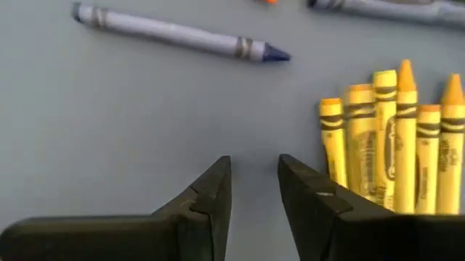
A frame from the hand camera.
By how much should the gripper move forward to bring its tips level with the blue-grey crayon at (182, 32)?
10 millimetres
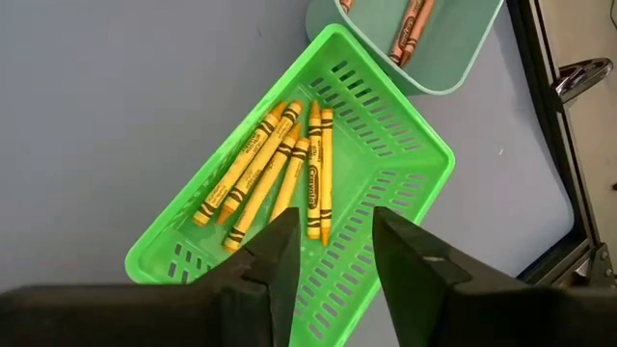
By how much should the gripper move forward to bring its tips level with the green basket at (357, 183)?
A) 114 millimetres
B) 49 millimetres
C) 32 millimetres
D) 75 millimetres
A) 114 millimetres
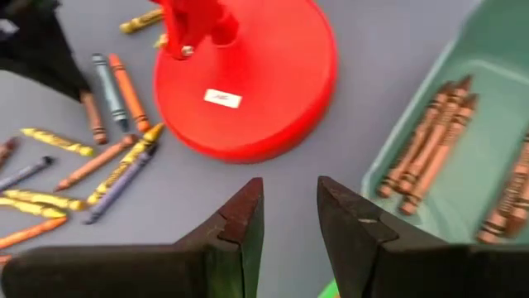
By how much should the gripper move forward to bring its tips level with the teal tray at (488, 98)?
A) 15 millimetres
B) 46 millimetres
C) 81 millimetres
D) 26 millimetres
C) 81 millimetres
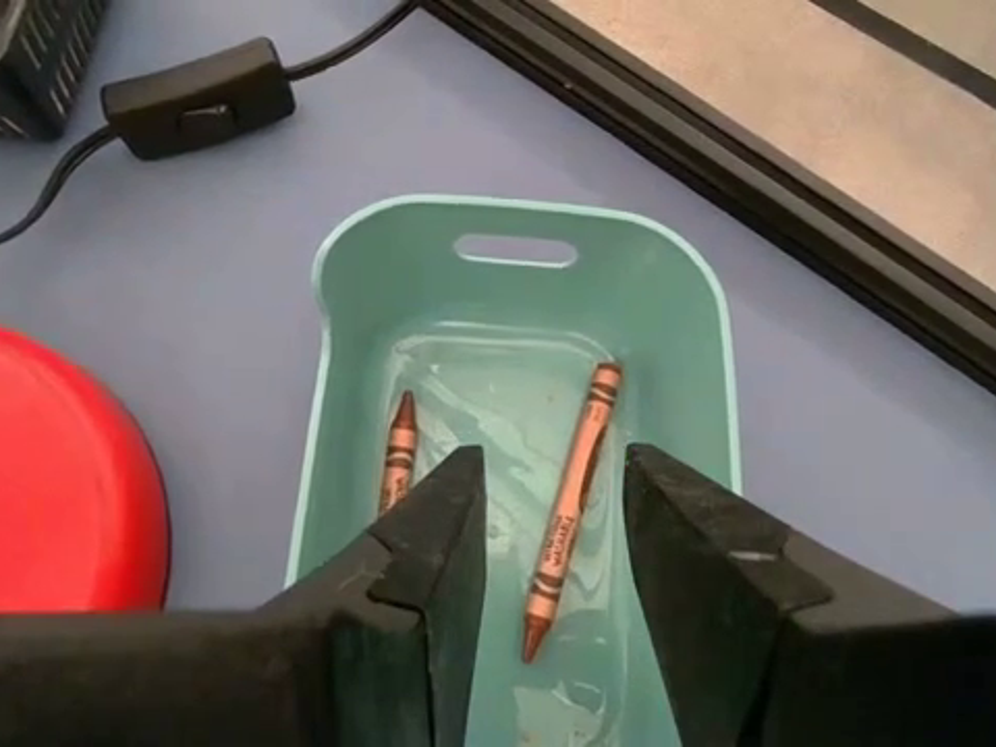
By how much should the gripper move forward to bring its tips level with the teal tray at (523, 291)?
A) 106 millimetres
B) 61 millimetres
C) 185 millimetres
D) 35 millimetres
A) 106 millimetres
